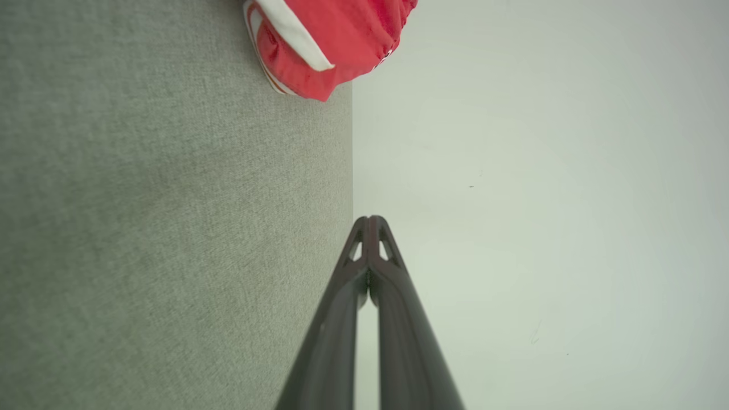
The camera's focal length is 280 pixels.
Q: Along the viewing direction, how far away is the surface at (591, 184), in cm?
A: roughly 44.6 cm
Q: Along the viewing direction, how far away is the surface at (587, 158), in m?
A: roughly 0.437 m
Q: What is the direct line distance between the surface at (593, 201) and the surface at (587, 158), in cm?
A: roughly 7.7 cm
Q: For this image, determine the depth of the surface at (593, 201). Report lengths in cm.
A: roughly 45.4 cm
